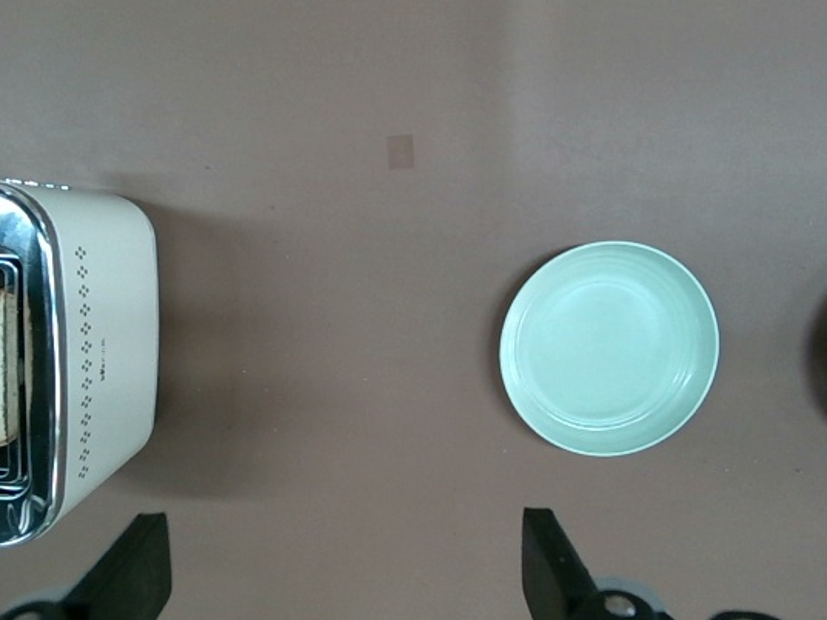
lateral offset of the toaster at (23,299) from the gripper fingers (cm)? left 22.2
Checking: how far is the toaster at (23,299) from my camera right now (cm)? 37.9
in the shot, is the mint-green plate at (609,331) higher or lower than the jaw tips higher
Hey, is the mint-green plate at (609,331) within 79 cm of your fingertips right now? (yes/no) yes
